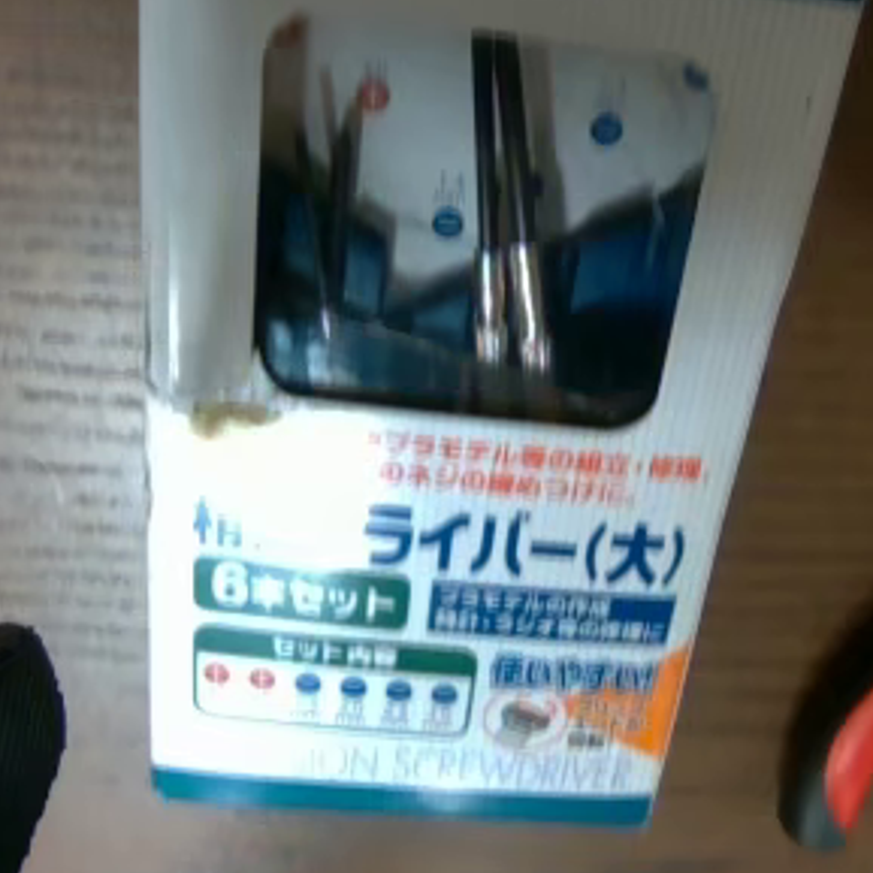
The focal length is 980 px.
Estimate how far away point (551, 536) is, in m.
0.13
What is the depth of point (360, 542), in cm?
12.6
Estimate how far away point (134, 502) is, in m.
0.15
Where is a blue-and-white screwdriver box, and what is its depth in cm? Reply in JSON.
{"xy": [478, 28], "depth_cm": 10.3}
